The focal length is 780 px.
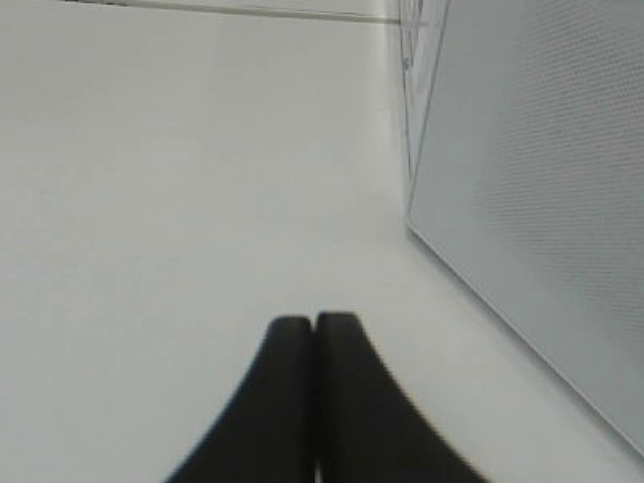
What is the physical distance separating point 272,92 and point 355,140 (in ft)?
0.26

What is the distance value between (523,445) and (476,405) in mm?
29

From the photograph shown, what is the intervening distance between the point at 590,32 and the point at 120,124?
13.41 inches

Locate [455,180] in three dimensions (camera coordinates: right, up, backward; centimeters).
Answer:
(7.2, 3.3, -41.9)

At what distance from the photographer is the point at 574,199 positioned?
1.153 feet

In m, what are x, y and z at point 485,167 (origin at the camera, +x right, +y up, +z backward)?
(0.083, 0.037, -0.394)

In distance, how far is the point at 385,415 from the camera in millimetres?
90

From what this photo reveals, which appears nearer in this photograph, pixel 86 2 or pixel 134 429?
pixel 134 429

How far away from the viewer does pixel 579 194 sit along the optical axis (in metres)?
0.35

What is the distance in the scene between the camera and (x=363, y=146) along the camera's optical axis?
0.54 meters

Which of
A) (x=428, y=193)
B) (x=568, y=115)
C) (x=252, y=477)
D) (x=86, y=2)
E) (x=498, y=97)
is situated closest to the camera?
(x=252, y=477)

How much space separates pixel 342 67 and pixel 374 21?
7.1 cm

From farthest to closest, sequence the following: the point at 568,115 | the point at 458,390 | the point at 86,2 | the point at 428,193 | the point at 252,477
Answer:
the point at 86,2
the point at 428,193
the point at 458,390
the point at 568,115
the point at 252,477

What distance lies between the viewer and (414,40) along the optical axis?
0.52 metres

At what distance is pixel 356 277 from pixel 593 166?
166 millimetres

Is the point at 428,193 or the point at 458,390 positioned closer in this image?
the point at 458,390

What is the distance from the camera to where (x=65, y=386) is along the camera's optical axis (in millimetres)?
399

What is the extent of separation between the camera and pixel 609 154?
1.065 feet

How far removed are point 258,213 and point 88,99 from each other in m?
0.17

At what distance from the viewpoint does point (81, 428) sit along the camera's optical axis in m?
0.38

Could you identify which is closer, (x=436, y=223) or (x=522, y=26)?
(x=522, y=26)

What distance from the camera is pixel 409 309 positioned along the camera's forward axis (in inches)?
17.57

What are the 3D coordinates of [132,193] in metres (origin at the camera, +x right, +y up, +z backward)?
(-0.120, 0.031, -0.496)
